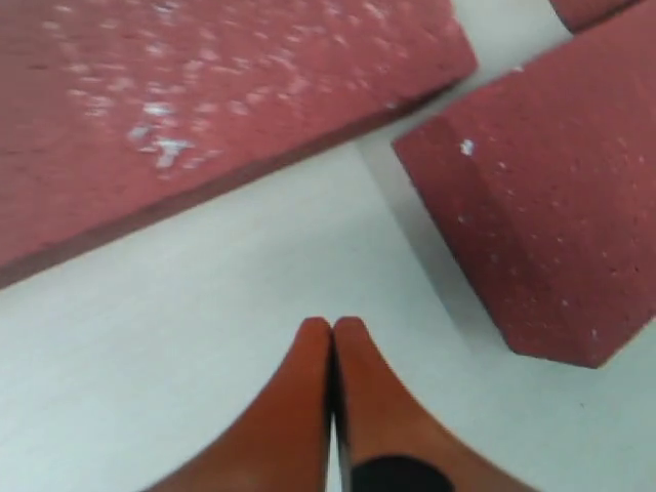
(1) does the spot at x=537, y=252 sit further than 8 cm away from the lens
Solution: Yes.
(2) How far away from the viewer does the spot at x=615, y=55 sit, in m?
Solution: 0.219 m.
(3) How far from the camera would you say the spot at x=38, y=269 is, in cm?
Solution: 17.1 cm.
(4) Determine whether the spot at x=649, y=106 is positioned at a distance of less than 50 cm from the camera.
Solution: Yes.
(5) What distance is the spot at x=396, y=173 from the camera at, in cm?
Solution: 23.4 cm.
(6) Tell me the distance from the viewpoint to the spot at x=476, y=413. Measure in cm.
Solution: 23.1 cm.
